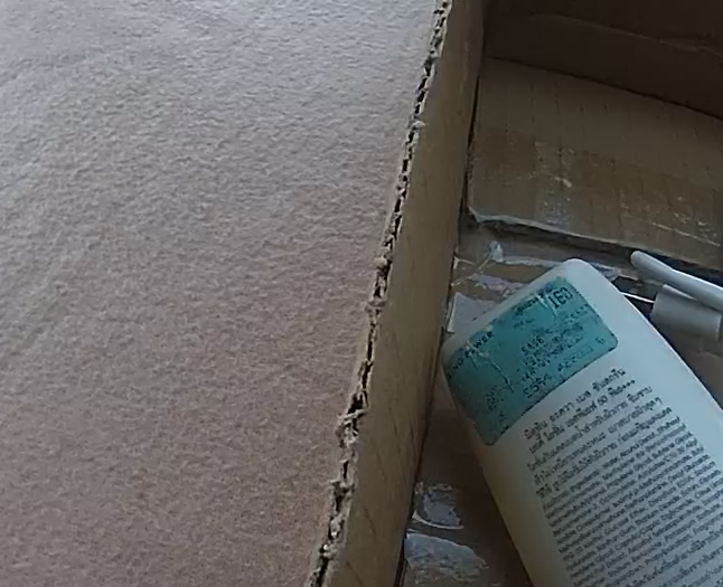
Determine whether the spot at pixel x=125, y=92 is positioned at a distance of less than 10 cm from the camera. no
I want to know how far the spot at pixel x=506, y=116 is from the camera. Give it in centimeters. 20.0
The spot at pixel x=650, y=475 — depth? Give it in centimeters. 10.3
